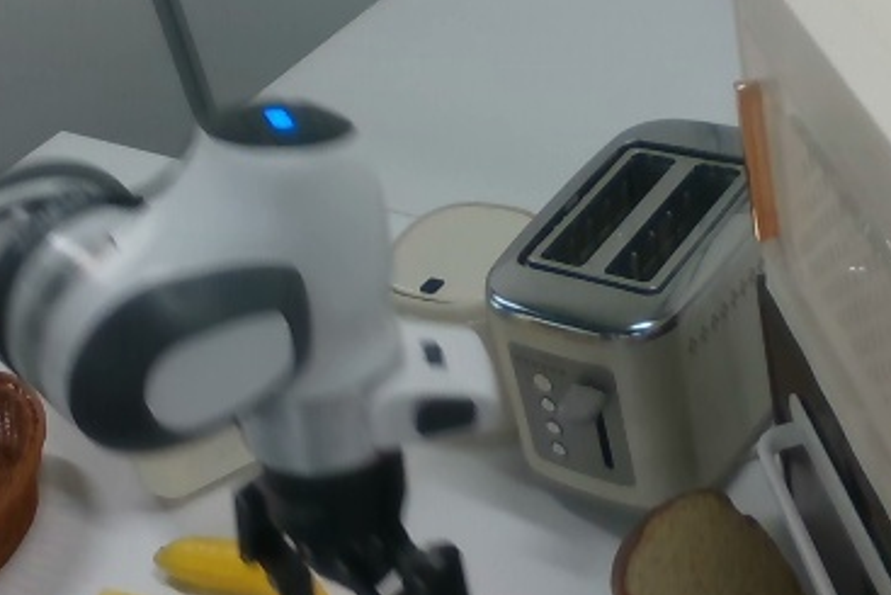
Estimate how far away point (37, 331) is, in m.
0.628
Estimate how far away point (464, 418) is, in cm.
72.9
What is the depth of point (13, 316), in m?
0.644
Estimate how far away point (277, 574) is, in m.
0.831
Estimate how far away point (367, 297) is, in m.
0.686
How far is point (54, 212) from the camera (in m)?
0.666
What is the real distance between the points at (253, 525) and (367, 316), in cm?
19.4
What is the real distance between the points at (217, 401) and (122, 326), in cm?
5.6
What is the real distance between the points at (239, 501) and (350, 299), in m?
0.198
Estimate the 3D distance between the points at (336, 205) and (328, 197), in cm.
0.6
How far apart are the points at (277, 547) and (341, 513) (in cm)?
12.6
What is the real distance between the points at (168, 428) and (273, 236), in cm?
9.3
